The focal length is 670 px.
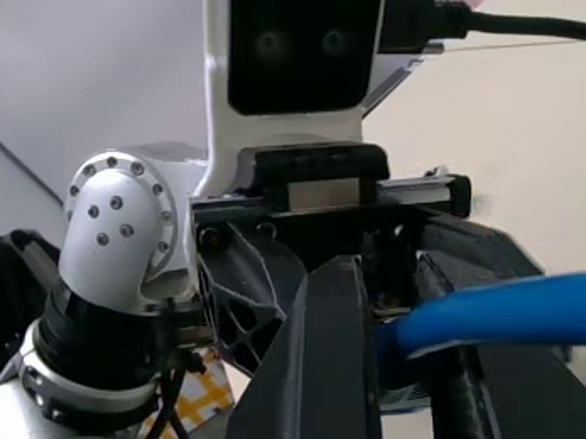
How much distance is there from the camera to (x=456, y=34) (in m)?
0.19

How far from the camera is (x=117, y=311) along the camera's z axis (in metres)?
0.27

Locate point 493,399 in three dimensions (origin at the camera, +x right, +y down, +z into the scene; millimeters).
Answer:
(20, 18, 65)

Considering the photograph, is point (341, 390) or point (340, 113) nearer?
point (341, 390)

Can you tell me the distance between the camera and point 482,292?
0.06 m

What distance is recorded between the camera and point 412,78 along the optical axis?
69.3 cm

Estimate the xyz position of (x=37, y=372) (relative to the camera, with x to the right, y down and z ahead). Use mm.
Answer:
(-113, 68, 300)

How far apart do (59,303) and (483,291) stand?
9.89 inches

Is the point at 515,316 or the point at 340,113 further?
the point at 340,113

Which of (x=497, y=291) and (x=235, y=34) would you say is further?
(x=235, y=34)

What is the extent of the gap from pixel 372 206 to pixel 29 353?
204mm

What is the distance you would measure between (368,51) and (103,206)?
0.13m

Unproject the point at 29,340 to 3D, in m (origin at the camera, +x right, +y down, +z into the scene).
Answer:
(-0.122, 0.056, 0.312)

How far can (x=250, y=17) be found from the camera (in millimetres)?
161

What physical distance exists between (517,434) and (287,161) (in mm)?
117

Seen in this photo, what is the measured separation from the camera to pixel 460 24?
186 millimetres

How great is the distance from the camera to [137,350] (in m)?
0.29

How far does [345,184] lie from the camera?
0.570 feet

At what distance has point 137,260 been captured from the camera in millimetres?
258

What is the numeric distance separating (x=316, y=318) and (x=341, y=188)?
3.94 inches
